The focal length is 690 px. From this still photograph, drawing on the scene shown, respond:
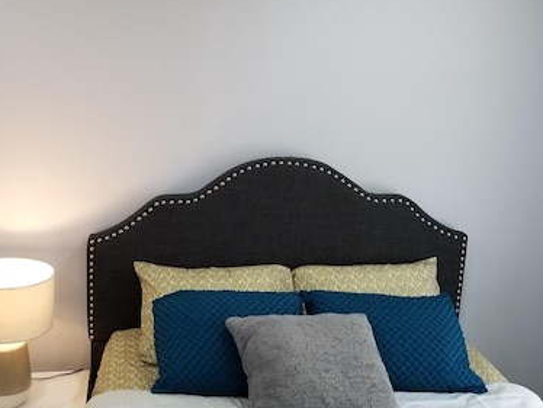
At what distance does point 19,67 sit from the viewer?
8.10 feet

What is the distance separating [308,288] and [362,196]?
43 cm

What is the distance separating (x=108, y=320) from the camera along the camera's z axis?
2629 millimetres

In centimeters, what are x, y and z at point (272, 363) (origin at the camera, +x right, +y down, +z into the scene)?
(0, 48, 206)

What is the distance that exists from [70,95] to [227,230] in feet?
2.55

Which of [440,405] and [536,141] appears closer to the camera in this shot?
[440,405]

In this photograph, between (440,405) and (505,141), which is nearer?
(440,405)

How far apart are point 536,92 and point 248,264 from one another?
52.6 inches

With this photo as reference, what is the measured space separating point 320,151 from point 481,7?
820 millimetres

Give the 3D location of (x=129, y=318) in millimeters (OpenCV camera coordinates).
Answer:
(-552, 447, 2650)

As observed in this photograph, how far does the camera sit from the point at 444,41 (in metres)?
2.71

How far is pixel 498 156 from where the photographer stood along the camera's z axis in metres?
2.86

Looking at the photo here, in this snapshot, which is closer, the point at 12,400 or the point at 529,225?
the point at 12,400

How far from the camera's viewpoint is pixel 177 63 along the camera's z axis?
2.56 metres

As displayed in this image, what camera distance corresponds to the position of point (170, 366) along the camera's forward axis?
220cm

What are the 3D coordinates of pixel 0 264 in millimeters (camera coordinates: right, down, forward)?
(-993, 224, 2466)

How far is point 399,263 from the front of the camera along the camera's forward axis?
2.79 metres

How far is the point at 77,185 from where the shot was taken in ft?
8.49

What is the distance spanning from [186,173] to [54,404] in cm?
97

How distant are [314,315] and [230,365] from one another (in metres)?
0.32

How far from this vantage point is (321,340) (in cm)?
212
